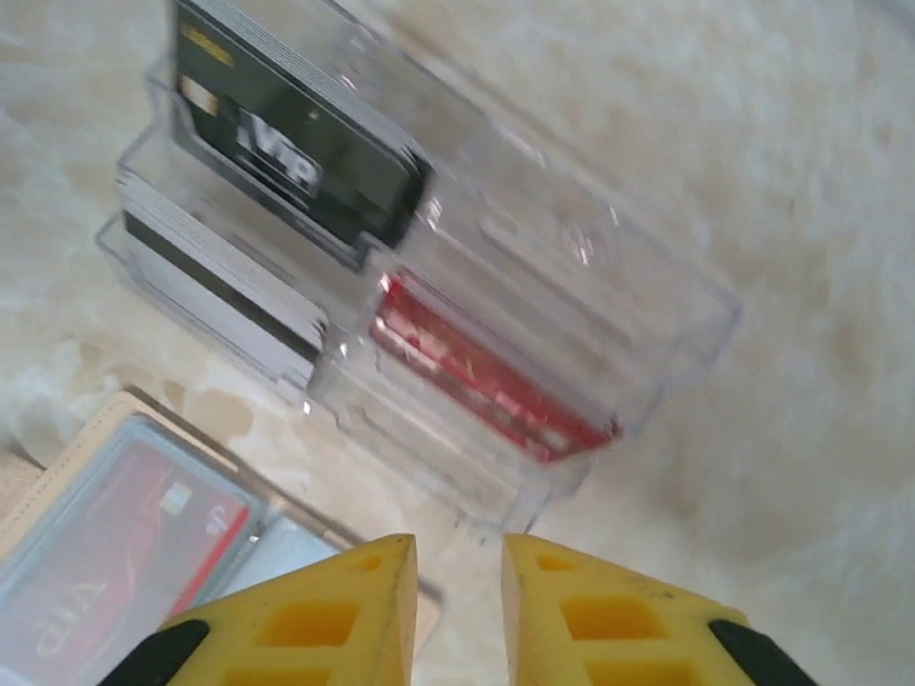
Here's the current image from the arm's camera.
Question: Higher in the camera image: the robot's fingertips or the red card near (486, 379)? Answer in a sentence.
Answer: In the camera image, the red card near (486, 379) appears higher than the robot's fingertips.

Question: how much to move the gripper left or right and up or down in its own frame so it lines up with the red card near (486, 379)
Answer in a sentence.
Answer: In the tool frame, pointing the fingers straight at the red card near (486, 379) calls for a shift of 1.0 centimeters to the right and 2.2 centimeters down.

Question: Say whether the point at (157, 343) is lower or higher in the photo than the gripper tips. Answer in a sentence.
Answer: In the photo, the point at (157, 343) appears higher than the gripper tips.

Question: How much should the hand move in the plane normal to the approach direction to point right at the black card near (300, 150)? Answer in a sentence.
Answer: The gripper should go 5.0 centimeters to the left and 5.2 centimeters up.

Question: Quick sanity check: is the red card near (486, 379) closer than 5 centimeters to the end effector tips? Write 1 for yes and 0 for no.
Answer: 0

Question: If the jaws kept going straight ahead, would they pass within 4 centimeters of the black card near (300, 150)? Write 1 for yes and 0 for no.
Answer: 0

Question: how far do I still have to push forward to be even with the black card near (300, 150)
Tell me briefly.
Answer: Looks like 12.1 centimeters.

